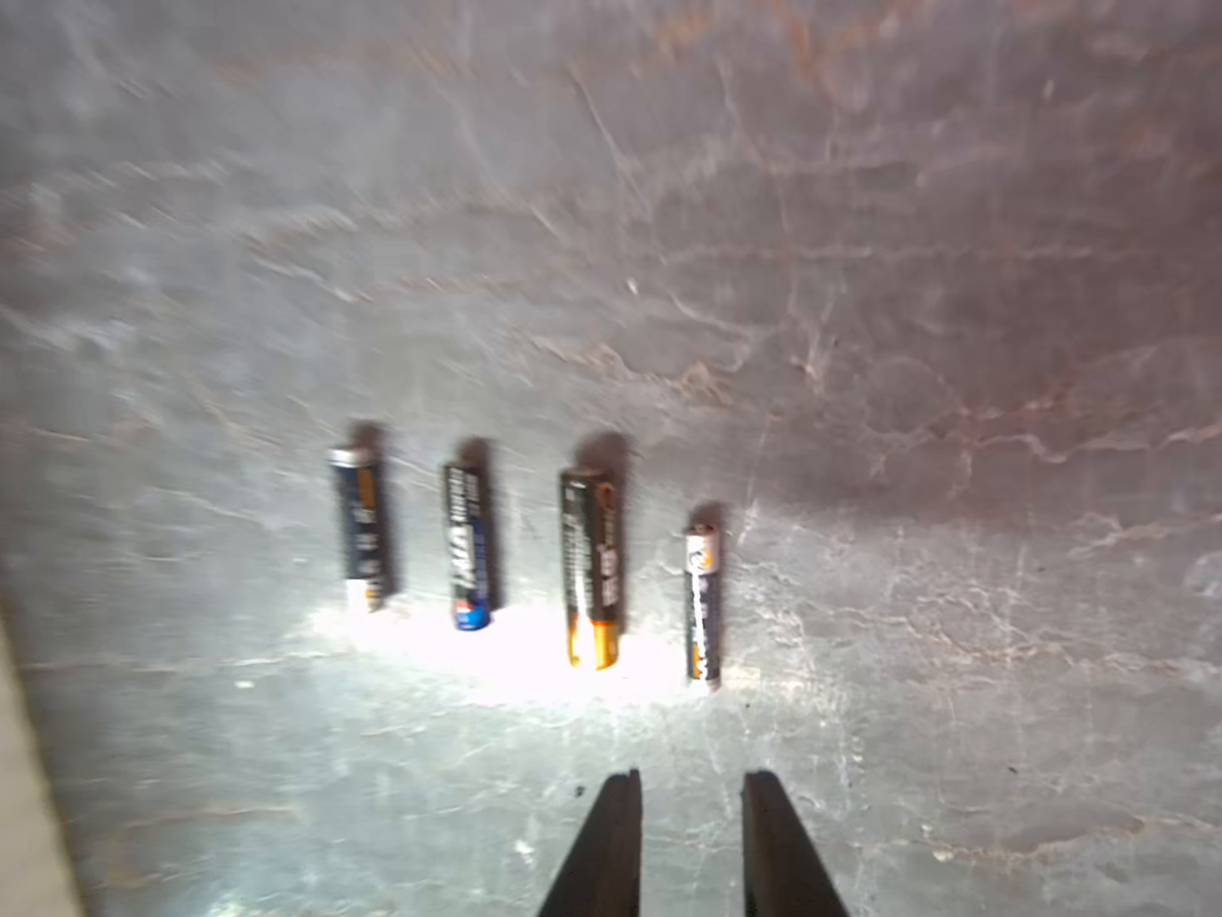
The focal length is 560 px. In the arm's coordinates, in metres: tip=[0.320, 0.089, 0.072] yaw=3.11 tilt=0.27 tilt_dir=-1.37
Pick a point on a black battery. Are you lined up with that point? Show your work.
Black battery: at (357, 463)
Going straight down, the gripper lands at: (700, 638)
Offset right in the picture ≈ -0.088 m
Offset up in the picture ≈ 0.046 m
Picture right, in the arm's axes = (cos(yaw), sin(yaw)) = (cos(3.11), sin(3.11)) = (-1.000, 0.032)
Picture up, in the arm's axes = (-sin(yaw), cos(yaw)) = (-0.032, -1.000)
Move = offset right * picture right + offset up * picture up = -0.088 * (-1.000, 0.032) + 0.046 * (-0.032, -1.000) = (0.087, -0.049) m
New position = tip + move = (0.320, 0.089) + (0.087, -0.049) = (0.407, 0.040) m
Length of the move = sqrt(0.087^2 + (-0.049)^2) = 0.100 m
Lined up (within 0.02 m)? 0.100 >= 0.02, so no
